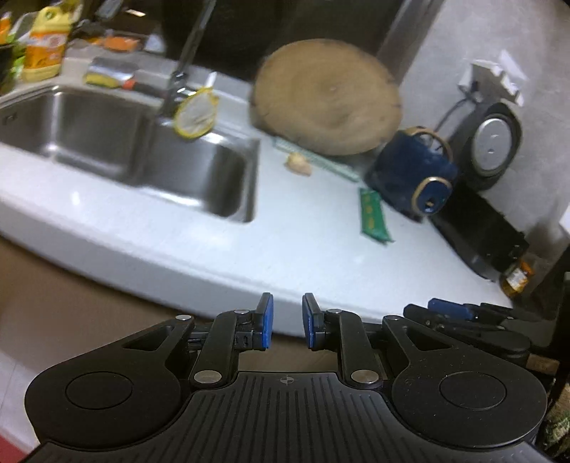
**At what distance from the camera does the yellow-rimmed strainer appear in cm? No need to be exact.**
53 centimetres

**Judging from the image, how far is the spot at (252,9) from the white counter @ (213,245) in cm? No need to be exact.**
59 centimetres

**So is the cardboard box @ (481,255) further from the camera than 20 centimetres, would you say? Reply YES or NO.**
Not in view

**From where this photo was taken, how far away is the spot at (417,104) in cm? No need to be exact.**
68 centimetres

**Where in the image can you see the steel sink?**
(107,135)

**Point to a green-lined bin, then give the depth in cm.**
Not visible

